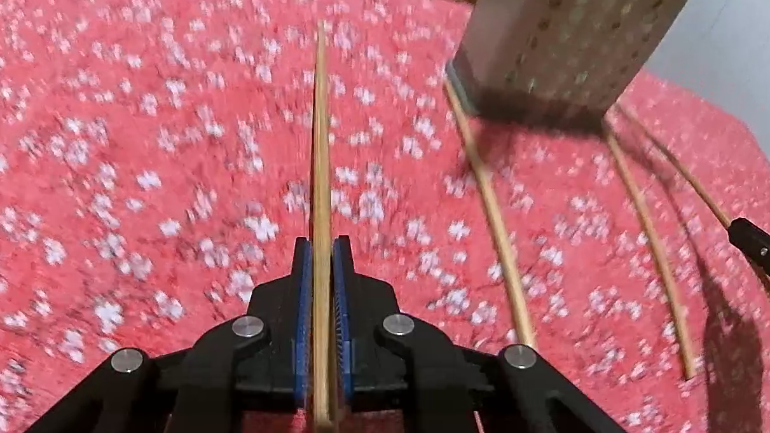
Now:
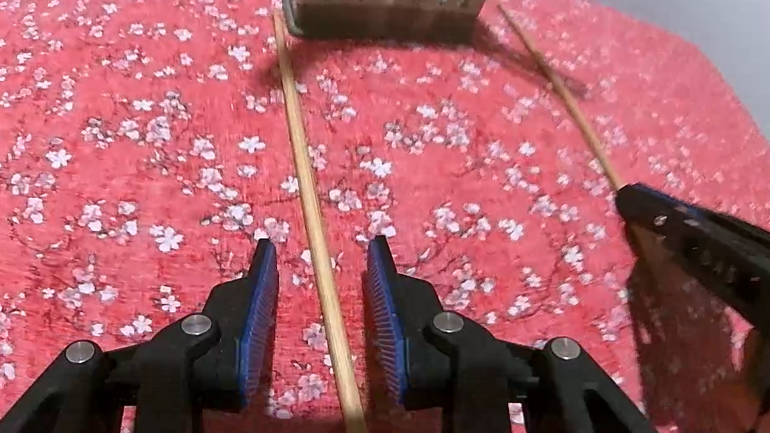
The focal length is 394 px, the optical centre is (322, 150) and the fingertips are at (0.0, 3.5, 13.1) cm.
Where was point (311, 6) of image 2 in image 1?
[492, 89]
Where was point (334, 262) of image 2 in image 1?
[533, 340]
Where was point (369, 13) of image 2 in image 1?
[535, 102]
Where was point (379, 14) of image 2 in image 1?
[541, 104]
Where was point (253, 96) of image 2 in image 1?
[450, 178]
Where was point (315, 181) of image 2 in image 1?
[513, 268]
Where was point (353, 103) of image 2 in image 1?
[529, 192]
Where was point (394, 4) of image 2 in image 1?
[555, 97]
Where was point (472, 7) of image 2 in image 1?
[606, 104]
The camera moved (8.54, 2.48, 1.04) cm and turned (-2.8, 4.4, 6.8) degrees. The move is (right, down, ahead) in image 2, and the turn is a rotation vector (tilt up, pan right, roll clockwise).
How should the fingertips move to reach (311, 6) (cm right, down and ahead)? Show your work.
Same point in image 1: (492, 89)
Lens distortion: too large to triangulate
Estimated depth ≈ 21.5 cm
Right of the camera ≈ -0.7 cm
Down from the camera ≈ -8.3 cm
From the fingertips = (right, down, depth) - fingertips = (-0.7, -8.3, 21.5) - (0.0, 3.5, 13.1) = (-0.7, -11.8, 8.4) cm
Is that point where the fingertips would close? no
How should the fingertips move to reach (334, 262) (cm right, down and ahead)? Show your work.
Same point in image 1: (533, 340)
Lens distortion: too large to triangulate
Estimated depth ≈ 14.1 cm
Right of the camera ≈ 0.4 cm
Down from the camera ≈ 4.2 cm
From the fingertips = (right, down, depth) - fingertips = (0.4, 4.2, 14.1) - (0.0, 3.5, 13.1) = (0.4, 0.7, 1.0) cm
Is that point where the fingertips would close? maybe
